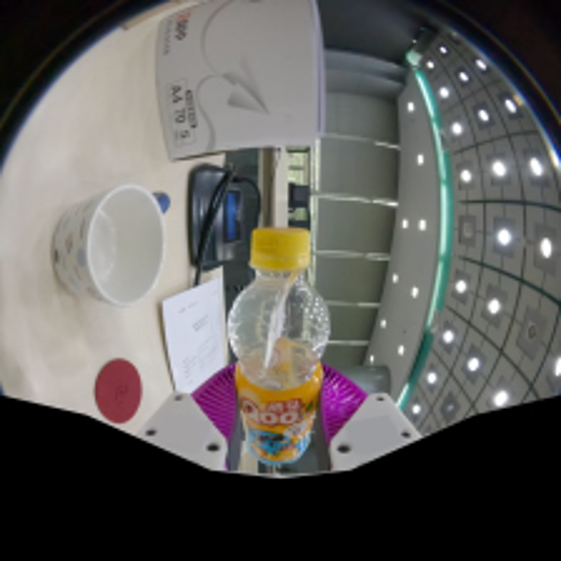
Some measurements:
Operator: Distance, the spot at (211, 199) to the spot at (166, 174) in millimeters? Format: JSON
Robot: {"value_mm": 118}
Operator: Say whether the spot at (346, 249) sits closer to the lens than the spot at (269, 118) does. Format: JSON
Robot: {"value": false}
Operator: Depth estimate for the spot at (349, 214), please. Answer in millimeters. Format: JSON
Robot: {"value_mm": 4742}
